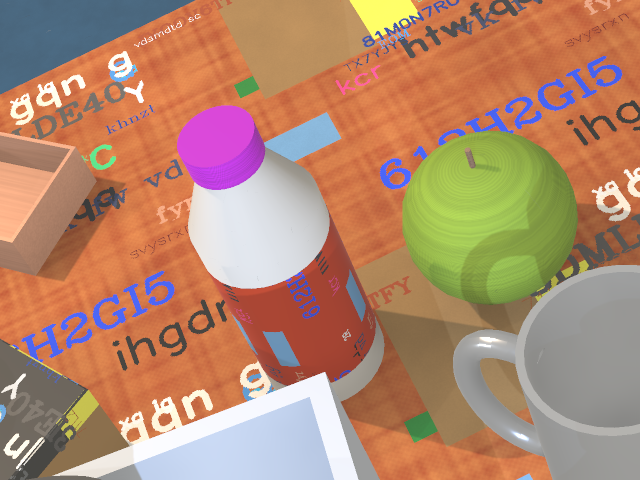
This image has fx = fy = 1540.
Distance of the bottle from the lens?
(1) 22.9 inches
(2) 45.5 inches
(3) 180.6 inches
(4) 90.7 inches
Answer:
1
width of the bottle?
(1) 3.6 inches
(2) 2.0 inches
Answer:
2
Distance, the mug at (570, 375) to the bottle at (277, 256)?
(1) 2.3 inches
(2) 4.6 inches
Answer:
2
